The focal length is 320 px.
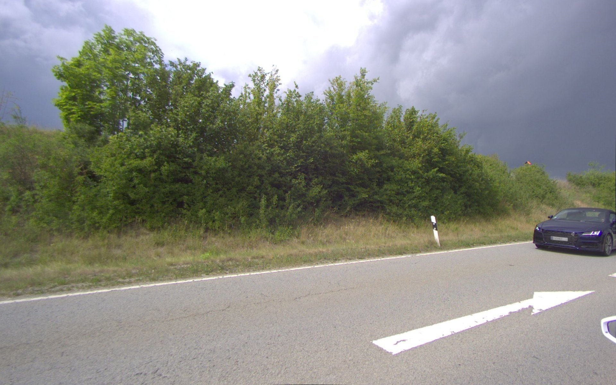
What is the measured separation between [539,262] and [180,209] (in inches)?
401

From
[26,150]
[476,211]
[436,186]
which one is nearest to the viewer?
[26,150]

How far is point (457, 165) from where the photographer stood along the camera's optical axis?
59.3 ft

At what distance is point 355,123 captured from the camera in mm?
13596

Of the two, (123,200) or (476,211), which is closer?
(123,200)

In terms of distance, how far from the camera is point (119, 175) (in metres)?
9.01

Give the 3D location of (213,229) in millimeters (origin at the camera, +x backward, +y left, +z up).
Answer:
(-10015, 3082, -1063)

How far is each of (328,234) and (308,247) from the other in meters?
2.24

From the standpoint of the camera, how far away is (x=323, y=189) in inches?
485

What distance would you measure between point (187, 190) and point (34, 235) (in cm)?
386

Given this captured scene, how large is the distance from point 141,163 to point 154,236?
2.13m

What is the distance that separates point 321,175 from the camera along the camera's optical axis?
1331 centimetres

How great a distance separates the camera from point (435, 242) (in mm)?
10388

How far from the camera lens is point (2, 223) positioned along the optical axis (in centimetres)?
748

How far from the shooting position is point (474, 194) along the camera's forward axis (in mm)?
18653

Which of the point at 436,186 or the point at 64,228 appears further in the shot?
the point at 436,186

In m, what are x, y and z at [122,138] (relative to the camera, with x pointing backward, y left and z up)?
(-11.32, 6.75, 1.94)

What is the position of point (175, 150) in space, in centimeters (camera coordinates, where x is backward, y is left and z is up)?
(-1021, 438, 136)

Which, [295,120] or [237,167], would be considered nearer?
[237,167]

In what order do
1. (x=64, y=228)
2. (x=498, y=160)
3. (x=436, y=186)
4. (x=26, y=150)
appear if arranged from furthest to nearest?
(x=498, y=160) → (x=436, y=186) → (x=26, y=150) → (x=64, y=228)

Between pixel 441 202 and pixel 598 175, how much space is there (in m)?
38.3

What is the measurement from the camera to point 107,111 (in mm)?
10030

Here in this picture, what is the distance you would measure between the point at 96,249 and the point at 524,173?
32733mm
